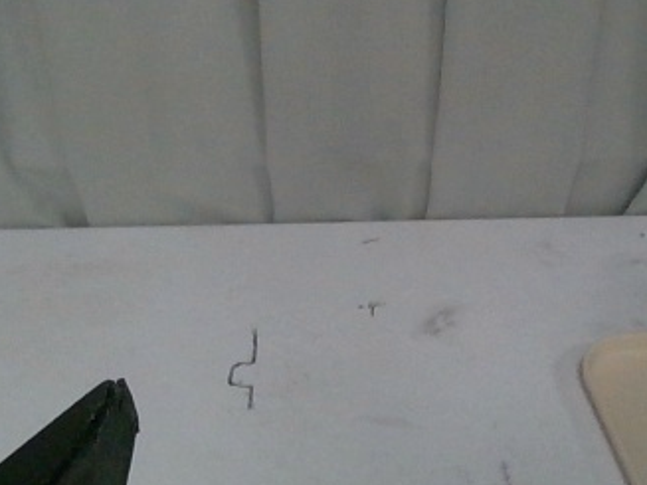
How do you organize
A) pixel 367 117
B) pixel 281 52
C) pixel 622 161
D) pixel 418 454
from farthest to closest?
pixel 622 161
pixel 367 117
pixel 281 52
pixel 418 454

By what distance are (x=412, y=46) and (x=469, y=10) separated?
0.04m

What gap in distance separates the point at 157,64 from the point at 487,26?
0.716ft

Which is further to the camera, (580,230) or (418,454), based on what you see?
(580,230)

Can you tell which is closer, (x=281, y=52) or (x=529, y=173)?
(x=281, y=52)

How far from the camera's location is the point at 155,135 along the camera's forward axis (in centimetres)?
56.5

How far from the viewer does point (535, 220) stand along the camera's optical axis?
0.62 metres

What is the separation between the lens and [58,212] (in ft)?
2.03

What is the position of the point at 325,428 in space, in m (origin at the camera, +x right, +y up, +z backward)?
(0.002, -0.103, -0.443)

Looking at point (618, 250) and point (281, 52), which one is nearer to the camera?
point (281, 52)

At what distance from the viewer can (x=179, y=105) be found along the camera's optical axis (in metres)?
0.55

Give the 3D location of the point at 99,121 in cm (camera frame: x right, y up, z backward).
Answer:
(-15.4, 8.4, -55.3)

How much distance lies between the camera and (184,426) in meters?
0.45

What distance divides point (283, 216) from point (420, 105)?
0.468 ft

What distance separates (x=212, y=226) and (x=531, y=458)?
12.38 inches

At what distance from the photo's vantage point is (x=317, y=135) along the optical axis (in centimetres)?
56.4

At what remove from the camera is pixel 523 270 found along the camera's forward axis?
1.850 ft

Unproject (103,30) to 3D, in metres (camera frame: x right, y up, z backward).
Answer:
(-0.140, 0.135, -0.508)

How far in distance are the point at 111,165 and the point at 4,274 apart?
110 millimetres

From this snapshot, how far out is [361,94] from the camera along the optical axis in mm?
540

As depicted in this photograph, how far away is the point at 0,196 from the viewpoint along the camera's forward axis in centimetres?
60.4

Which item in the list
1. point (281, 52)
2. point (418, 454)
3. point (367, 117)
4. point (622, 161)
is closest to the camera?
point (418, 454)

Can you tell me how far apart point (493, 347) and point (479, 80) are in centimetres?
18.0
